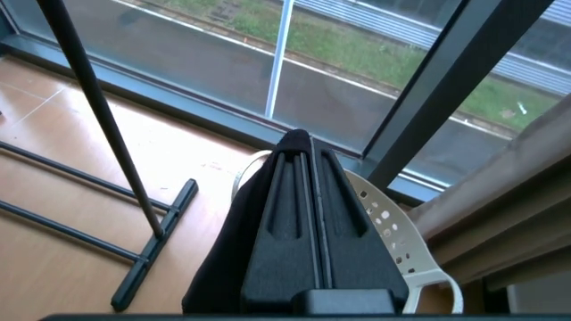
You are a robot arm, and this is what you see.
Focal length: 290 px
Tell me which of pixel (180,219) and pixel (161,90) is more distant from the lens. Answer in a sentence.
Pixel (161,90) is further away.
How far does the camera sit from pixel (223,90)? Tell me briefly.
Close to 99.5 centimetres.
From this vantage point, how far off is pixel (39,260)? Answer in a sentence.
I'd estimate 69.8 centimetres.
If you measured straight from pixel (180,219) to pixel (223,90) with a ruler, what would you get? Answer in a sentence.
It comes to 45.2 centimetres.
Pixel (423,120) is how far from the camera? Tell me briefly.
About 66.6 centimetres from the camera.
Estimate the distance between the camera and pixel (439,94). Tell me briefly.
About 61.0 centimetres from the camera.
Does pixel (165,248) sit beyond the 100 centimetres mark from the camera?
No.
